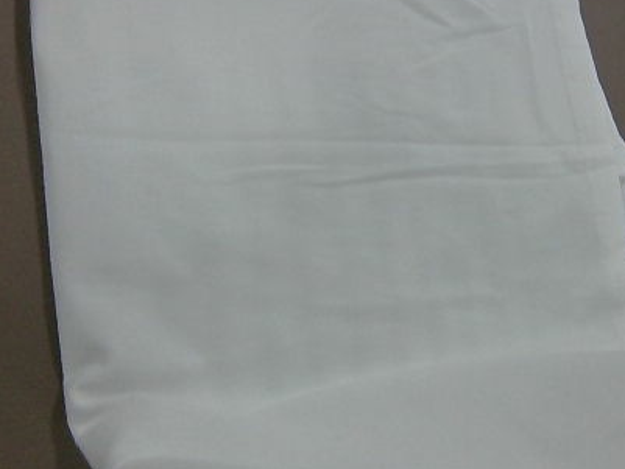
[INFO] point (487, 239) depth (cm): 41
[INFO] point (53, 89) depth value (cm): 34
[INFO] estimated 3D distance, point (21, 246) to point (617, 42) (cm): 38
